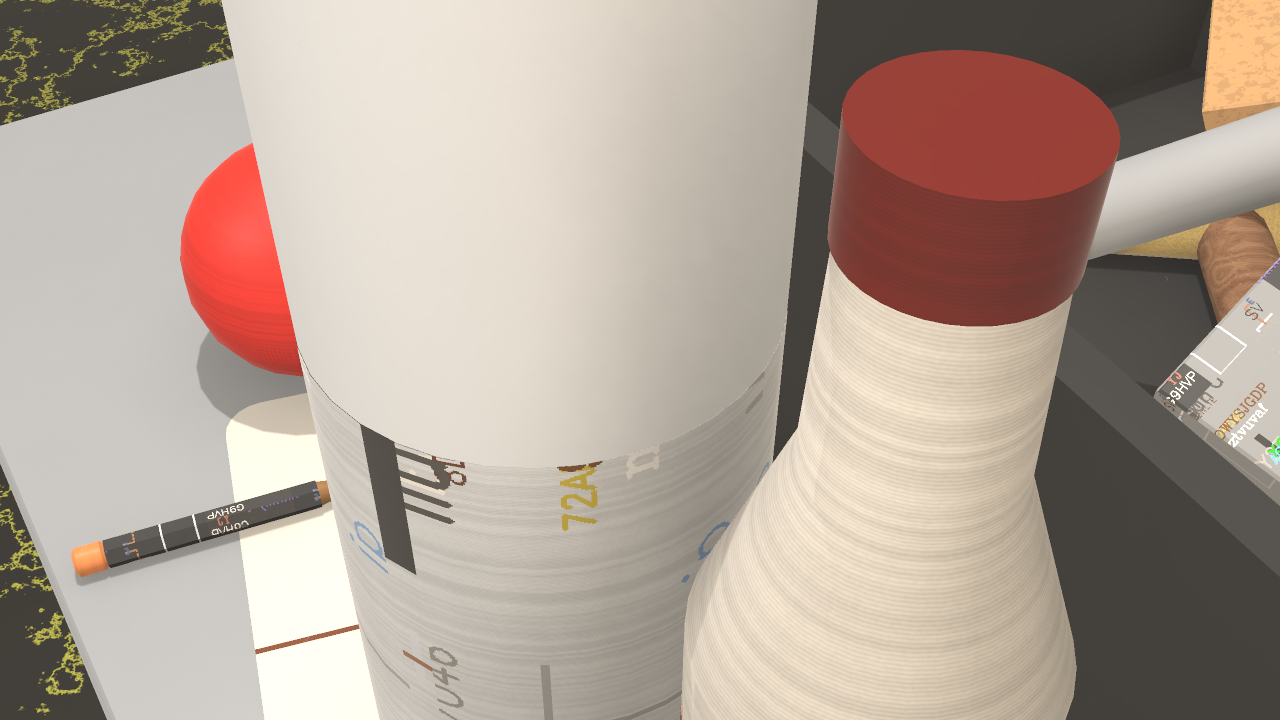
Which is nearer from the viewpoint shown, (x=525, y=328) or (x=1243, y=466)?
(x=525, y=328)

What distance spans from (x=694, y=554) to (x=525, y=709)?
47 mm

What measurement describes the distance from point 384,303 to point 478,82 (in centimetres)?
4.3

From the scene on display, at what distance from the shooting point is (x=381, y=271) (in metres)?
0.196

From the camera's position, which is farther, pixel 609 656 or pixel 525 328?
pixel 609 656

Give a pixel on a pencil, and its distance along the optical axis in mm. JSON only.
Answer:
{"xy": [199, 527], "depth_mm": 401}

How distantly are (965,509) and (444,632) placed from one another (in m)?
0.114

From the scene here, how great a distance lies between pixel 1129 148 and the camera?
55.3 cm

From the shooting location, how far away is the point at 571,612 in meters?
0.243

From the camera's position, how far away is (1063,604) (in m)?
0.205

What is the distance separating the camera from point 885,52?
0.504 meters

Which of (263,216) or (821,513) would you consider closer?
(821,513)

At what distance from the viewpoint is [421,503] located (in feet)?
0.750

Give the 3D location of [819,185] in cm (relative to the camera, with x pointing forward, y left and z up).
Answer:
(34.4, -4.5, 4.3)

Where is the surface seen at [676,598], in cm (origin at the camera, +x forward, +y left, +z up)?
(25.1, -0.7, -4.3)

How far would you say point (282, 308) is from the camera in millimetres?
411

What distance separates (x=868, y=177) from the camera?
148 millimetres

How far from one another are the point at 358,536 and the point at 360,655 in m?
0.137
